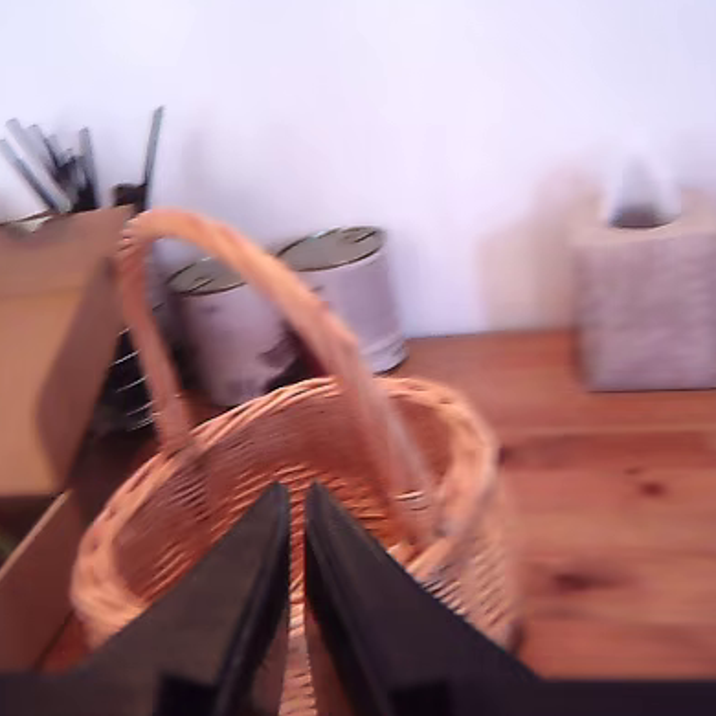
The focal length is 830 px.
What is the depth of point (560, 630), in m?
0.436
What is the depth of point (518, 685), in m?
0.057
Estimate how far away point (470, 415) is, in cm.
41.0
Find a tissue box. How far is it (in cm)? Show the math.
Location: (648, 292)
Edge pixels: (646, 165), (651, 389)
Size in the image = sqrt((651 - 646)^2 + (389 - 165)^2) = 224 px
Real size: about 16.7 cm
Distance from the camera = focal length * real size / size in the image = 830 * 16.7 / 224 = 61.9 cm
